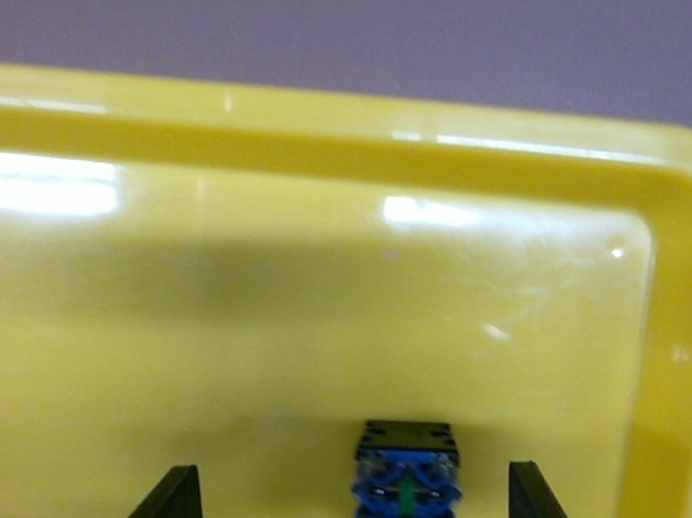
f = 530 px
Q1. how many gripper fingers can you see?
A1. there are two gripper fingers in view.

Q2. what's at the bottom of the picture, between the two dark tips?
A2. it's a small black and blue part with a bit of green on it.

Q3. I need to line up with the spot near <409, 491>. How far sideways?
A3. 0.017 metres right

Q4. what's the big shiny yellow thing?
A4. it looks like a plastic tray or bin with a raised rim.

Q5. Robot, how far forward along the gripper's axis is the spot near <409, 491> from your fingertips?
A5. about 0.005 metres

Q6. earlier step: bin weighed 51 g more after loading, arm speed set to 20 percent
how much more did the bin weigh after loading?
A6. it weighed 51 g more after loading.

